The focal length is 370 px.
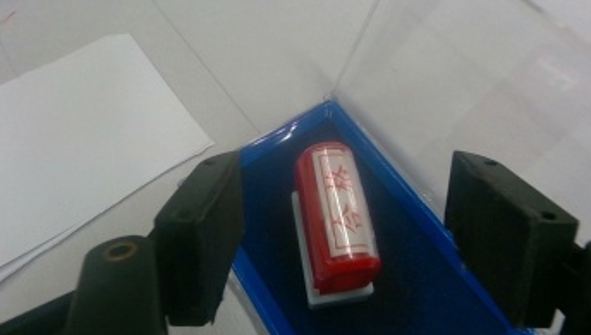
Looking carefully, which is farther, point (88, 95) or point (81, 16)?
point (81, 16)

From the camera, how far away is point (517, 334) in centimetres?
13.5

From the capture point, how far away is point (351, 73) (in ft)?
0.70

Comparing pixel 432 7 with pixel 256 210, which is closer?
pixel 256 210

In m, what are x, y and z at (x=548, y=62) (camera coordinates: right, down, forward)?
(0.151, -0.062, 0.213)

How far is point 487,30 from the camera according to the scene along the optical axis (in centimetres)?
22.5

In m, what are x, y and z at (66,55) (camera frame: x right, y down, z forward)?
(-0.136, -0.067, 0.225)

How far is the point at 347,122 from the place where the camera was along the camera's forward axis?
0.583 ft

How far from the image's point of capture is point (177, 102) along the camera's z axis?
0.21m

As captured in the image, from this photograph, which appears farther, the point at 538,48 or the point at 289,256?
the point at 538,48

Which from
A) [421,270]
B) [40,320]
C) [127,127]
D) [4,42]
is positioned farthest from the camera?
[4,42]

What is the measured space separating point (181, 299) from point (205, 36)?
18.9 cm

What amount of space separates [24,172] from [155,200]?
0.07 metres

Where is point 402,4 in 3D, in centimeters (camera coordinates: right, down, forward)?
(7.0, -10.7, 23.8)

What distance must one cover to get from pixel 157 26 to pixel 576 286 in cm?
24.3

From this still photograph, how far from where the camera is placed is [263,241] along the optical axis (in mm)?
155

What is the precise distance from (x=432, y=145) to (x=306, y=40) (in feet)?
0.32

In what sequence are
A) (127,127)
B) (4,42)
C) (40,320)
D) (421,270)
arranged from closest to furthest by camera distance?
1. (40,320)
2. (421,270)
3. (127,127)
4. (4,42)

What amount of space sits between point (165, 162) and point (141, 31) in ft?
0.32

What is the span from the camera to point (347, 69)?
214 mm

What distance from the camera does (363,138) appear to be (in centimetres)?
17.4

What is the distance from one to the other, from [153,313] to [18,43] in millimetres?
248

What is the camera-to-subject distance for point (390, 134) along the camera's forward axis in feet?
0.63
